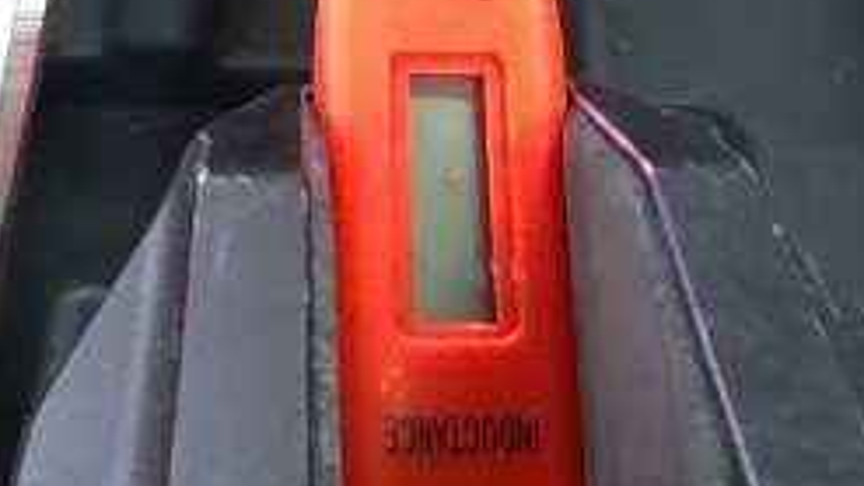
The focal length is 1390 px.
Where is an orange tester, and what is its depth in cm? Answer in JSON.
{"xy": [438, 89], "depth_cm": 9.1}
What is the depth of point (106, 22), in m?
0.124
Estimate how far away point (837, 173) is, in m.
0.123
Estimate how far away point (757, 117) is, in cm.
12.5
